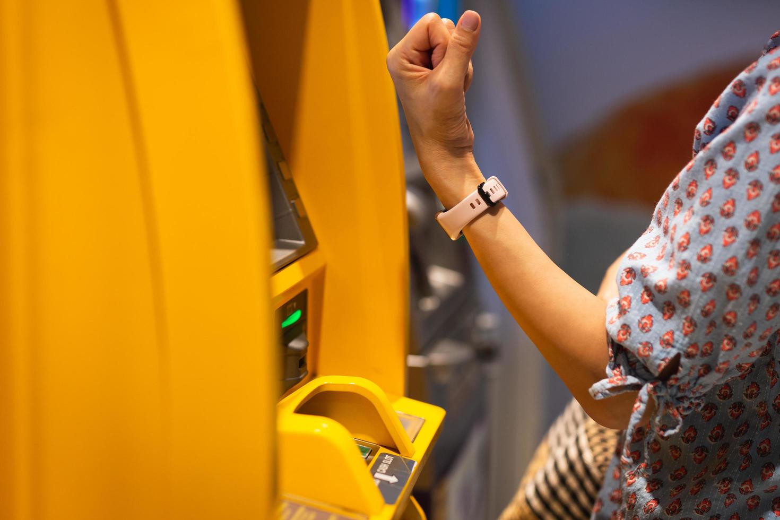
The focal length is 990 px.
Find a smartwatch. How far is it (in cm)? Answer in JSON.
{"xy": [471, 207], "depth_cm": 82.8}
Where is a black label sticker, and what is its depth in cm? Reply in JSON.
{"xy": [391, 475], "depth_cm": 82.2}
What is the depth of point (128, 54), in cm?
68.7
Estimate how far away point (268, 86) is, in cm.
92.9
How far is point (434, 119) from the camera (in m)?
0.835
